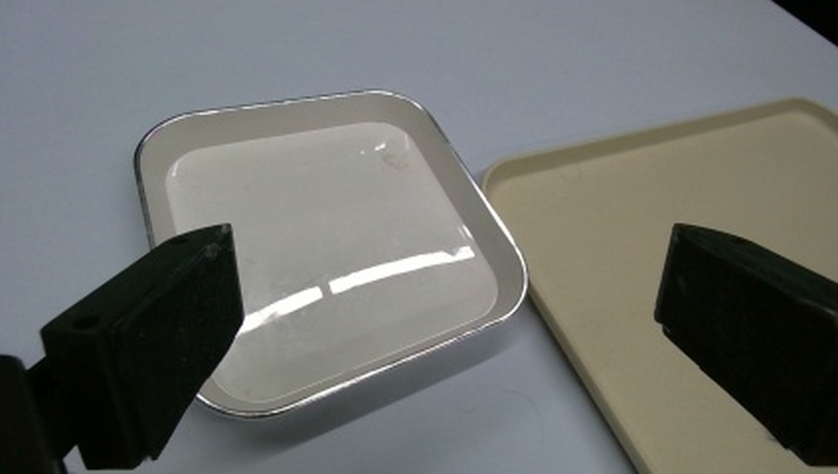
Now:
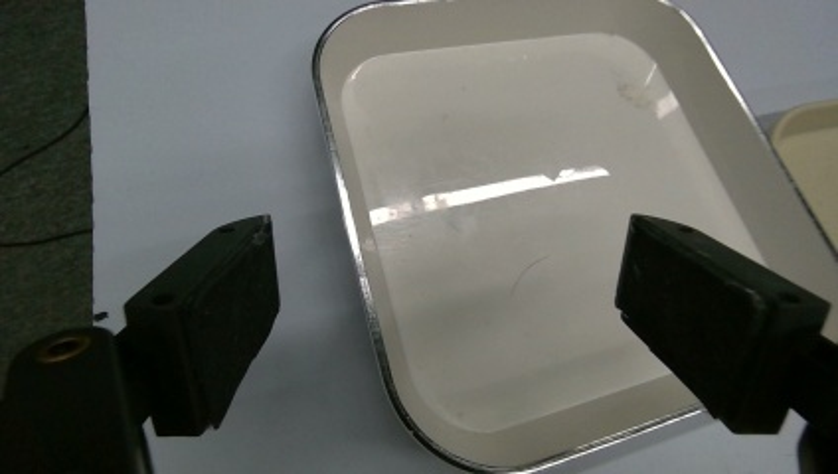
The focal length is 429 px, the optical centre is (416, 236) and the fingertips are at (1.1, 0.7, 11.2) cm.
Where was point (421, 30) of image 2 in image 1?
[227, 130]
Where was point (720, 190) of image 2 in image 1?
[459, 221]
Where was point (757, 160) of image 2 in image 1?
[474, 200]
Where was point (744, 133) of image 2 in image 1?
[465, 182]
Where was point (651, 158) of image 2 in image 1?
[407, 203]
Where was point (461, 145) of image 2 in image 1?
[260, 205]
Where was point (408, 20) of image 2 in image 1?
[215, 124]
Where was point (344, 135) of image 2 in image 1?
[165, 206]
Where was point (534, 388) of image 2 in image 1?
[310, 365]
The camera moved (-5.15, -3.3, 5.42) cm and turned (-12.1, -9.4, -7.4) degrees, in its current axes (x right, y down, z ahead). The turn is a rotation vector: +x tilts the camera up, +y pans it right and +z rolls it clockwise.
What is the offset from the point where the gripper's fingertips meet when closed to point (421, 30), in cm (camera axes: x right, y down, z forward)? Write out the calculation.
In image 1: (227, 130)
Lens distortion: small
With the camera's turn undone = (227, 130) rotated by (12.1, 9.4, 7.4) degrees = (315, 16)
Parallax in x = 315 - 421 = -106 px
Pixels from centre = 315 - 416 = -101 px
Depth = (focal length * move right - pixels from centre * move ahead) / parallax = (429 * (-5.15) - (-101) * 5.42) / (-106) = (-2209.35 - (-547.42)) / (-106) = -1661.93 / (-106) = 15.7 cm
Right of the camera = (x - centre x) * depth / focal length = (421 - 416) * 15.7 / 429 = 0.2 cm
Down from the camera = (y - centre y) * depth / focal length = (30 - 236) * 15.7 / 429 = -7.5 cm
From the fingertips = (right, down, depth) - fingertips = (0.2, -7.5, 15.7) - (1.1, 0.7, 11.2) = (-0.9, -8.2, 4.5) cm
If I closed now, would that point be between the fingertips? no
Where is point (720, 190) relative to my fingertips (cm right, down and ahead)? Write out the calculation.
In image 1: (459, 221)
Lens distortion: small
With the camera's turn undone = (459, 221) rotated by (12.1, 9.4, 7.4) degrees = (542, 137)
Parallax in x = 542 - 720 = -178 px
Pixels from centre = 542 - 416 = 126 px
Depth = (focal length * move right - pixels from centre * move ahead) / parallax = (429 * (-5.15) - 126 * 5.42) / (-178) = (-2209.35 - 682.92) / (-178) = -2892.27 / (-178) = 16.2 cm
Right of the camera = (x - centre x) * depth / focal length = (720 - 416) * 16.2 / 429 = 11.5 cm
Down from the camera = (y - centre y) * depth / focal length = (190 - 236) * 16.2 / 429 = -1.7 cm
From the fingertips = (right, down, depth) - fingertips = (11.5, -1.7, 16.2) - (1.1, 0.7, 11.2) = (10.4, -2.4, 5.0) cm
If I closed now, would that point be between the fingertips? no
